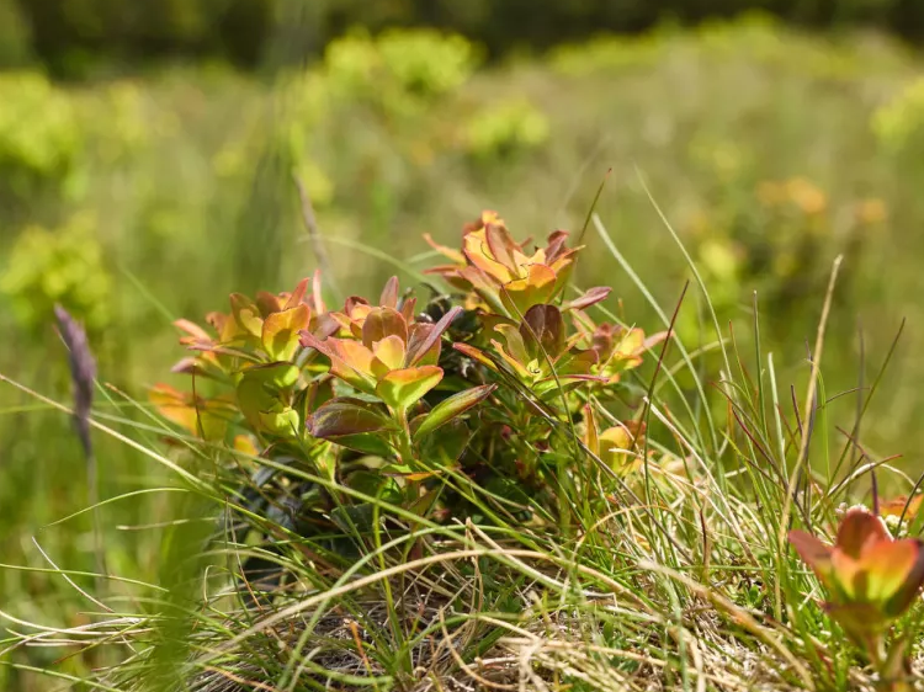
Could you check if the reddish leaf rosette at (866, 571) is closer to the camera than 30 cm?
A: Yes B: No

B

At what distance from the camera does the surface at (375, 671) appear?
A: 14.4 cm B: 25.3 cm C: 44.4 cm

C

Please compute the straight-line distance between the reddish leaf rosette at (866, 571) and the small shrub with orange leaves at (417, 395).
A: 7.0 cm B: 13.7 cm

B

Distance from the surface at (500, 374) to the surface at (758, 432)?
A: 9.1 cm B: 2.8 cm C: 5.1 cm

A

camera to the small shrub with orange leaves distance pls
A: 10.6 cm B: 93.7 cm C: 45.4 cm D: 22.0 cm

C

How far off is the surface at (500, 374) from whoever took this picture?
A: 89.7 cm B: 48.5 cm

B

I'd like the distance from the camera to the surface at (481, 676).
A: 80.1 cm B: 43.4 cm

B

